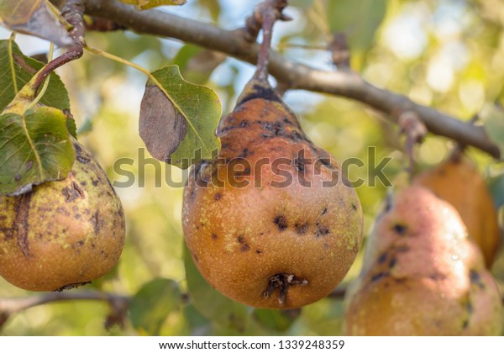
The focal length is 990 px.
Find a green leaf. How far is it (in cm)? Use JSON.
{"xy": [179, 119], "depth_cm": 35.4}
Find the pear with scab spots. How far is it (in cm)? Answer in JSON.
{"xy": [270, 208], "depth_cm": 33.6}
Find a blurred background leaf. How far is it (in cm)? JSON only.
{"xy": [154, 305], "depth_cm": 51.5}
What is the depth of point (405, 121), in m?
0.495
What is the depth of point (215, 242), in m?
0.341
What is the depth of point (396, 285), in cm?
42.8
